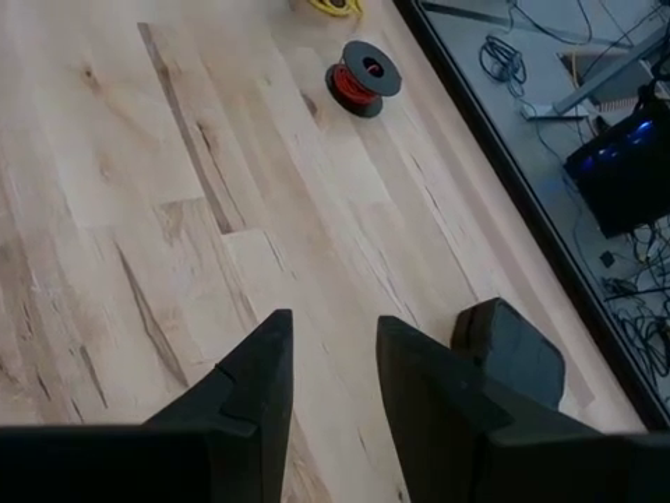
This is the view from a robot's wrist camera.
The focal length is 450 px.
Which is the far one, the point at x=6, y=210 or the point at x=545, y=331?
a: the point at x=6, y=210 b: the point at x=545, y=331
b
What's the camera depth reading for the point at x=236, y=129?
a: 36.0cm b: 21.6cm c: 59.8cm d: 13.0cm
a
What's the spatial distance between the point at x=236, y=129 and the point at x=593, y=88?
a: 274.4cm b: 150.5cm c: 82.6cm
a
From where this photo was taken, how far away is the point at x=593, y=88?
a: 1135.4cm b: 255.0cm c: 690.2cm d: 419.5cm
b
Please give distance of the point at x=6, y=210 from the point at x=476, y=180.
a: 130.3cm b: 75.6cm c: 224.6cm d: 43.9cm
d
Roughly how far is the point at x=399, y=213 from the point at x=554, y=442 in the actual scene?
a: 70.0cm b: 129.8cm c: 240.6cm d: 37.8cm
d
